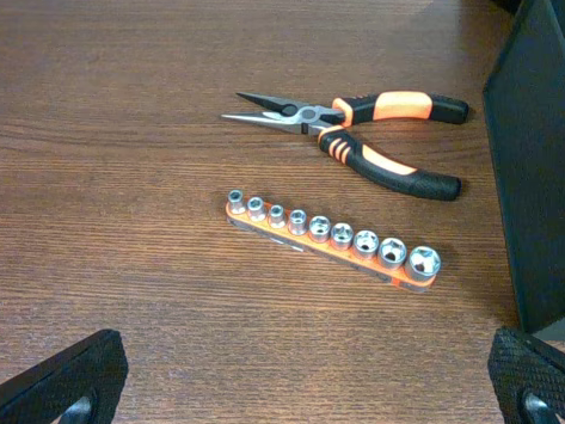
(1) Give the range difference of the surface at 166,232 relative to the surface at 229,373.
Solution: Roughly 4.6 cm farther from the camera.
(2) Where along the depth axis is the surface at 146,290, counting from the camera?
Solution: Estimated at 21.6 cm.
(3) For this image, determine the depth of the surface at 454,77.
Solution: Somewhere near 29.0 cm.
